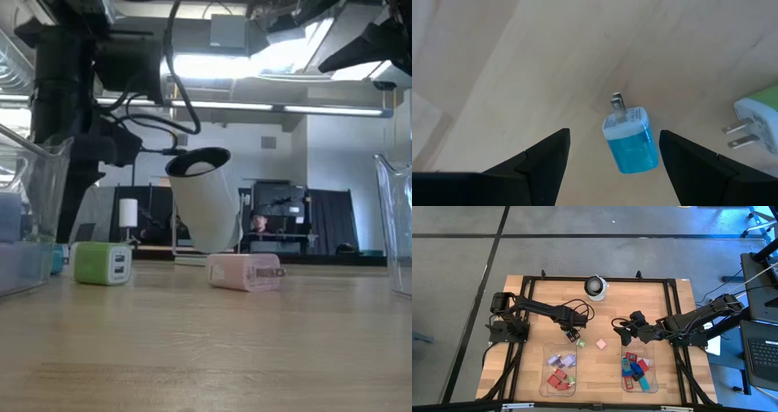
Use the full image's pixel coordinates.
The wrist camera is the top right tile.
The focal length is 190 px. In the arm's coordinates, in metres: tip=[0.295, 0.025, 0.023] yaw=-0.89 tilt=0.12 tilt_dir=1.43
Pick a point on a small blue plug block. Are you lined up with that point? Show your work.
Small blue plug block: at (632, 145)
Going straight down, the gripper lands at: (614, 133)
Offset right in the picture ≈ 0.011 m
Offset up in the picture ≈ -0.007 m
Picture right, in the arm's axes = (cos(yaw), sin(yaw)) = (cos(-0.89), sin(-0.89)) = (0.629, -0.777)
Picture up, in the arm's axes = (-sin(yaw), cos(yaw)) = (0.777, 0.629)
Move = offset right × picture right + offset up × picture up = 0.011 × (0.629, -0.777) + (-0.007) × (0.777, 0.629) = (0.001, -0.013) m
Target = tip + move = (0.295, 0.025) + (0.001, -0.013) = (0.296, 0.012) m
Distance to move = √(0.001² + (-0.013)²) = 0.013 m
Lined up (within 0.02 m)? 0.013 < 0.02, so yes
